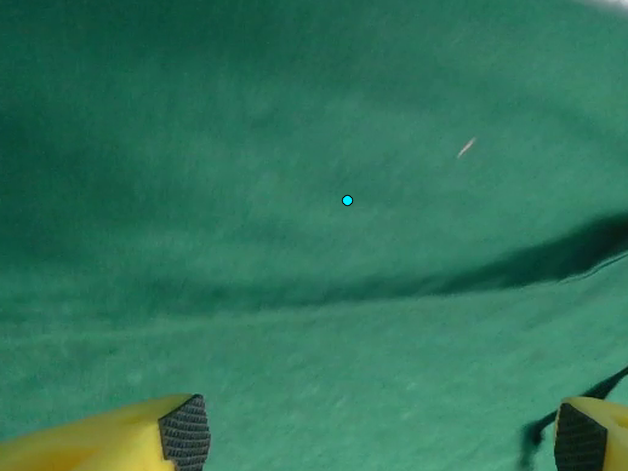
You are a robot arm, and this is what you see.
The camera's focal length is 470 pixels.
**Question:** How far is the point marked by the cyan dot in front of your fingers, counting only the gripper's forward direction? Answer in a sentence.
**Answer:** To be level with the point marked by the cyan dot, the gripper must still advance 7.0 centimeters.

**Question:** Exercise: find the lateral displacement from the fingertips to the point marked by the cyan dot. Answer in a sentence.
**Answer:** The off-center distance of the point marked by the cyan dot from the gripper centerline is 1.0 centimeters to the left.

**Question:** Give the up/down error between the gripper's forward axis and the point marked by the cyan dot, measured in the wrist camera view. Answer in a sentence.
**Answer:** Measured in the wrist cam image, the point marked by the cyan dot's vertical distance from the end effector's aim line is 1.9 centimeters up.

